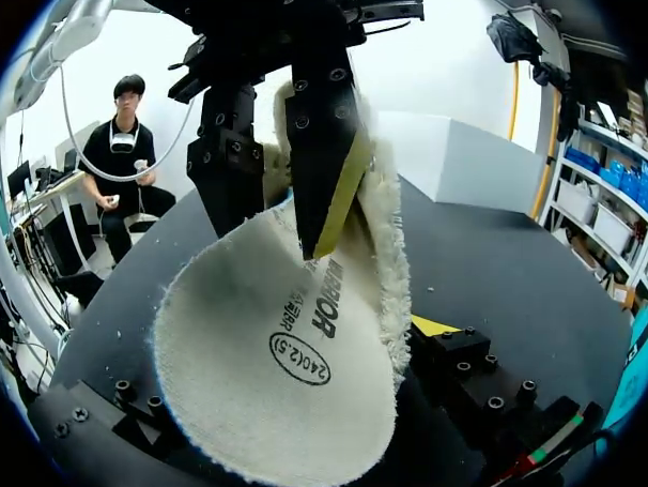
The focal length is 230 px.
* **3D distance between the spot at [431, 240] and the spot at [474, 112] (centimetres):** 173.6
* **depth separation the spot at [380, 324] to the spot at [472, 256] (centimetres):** 11.8
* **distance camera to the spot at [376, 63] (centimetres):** 108.3
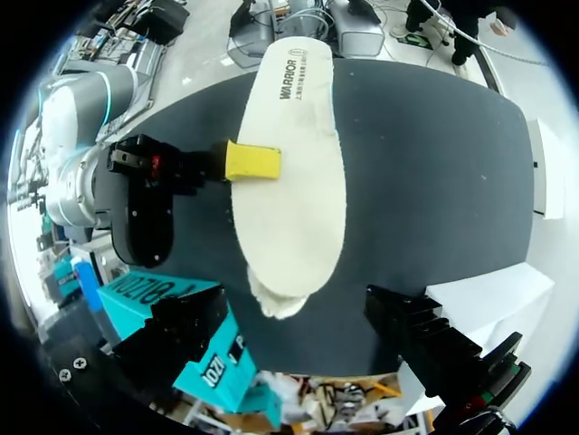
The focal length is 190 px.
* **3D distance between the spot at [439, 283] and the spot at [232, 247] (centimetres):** 39.7
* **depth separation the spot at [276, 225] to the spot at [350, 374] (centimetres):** 22.2
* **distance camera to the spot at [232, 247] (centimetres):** 33.2
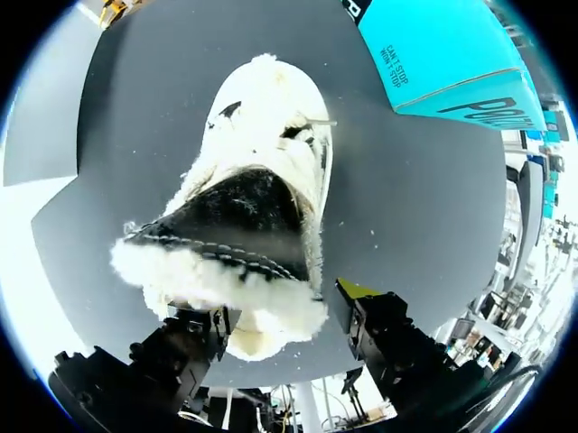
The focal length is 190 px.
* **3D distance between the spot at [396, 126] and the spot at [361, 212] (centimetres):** 10.2
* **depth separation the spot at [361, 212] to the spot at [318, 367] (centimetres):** 4.7
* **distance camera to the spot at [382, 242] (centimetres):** 19.0
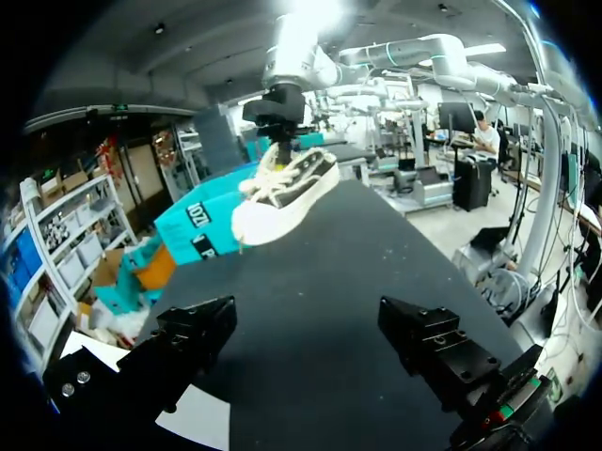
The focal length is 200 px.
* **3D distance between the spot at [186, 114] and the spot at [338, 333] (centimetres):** 484.9
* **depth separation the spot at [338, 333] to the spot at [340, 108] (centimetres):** 181.3
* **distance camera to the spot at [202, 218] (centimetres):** 46.1
